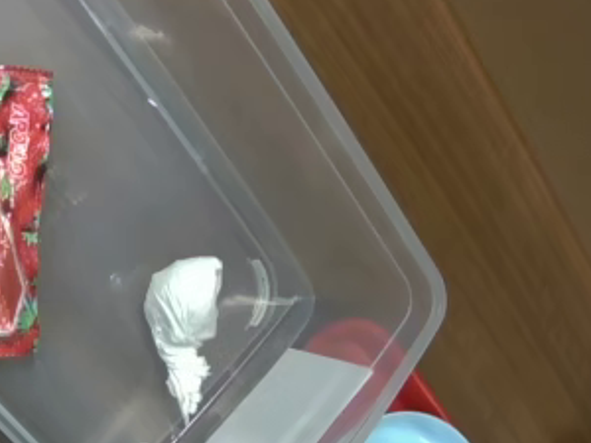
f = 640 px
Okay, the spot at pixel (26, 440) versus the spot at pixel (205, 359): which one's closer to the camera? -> The spot at pixel (26, 440).
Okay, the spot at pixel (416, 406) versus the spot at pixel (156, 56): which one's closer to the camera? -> The spot at pixel (156, 56).
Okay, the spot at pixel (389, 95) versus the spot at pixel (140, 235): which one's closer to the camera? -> The spot at pixel (140, 235).
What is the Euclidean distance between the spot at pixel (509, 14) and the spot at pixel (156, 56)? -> 27.9 centimetres.
